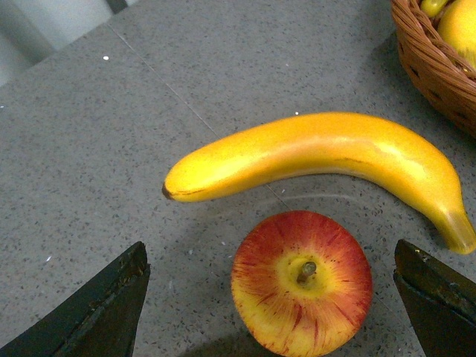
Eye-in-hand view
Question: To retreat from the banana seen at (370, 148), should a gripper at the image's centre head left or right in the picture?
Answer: left

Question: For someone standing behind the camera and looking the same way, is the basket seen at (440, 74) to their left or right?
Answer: right

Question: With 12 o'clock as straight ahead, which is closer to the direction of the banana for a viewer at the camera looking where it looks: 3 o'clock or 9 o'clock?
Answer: 3 o'clock

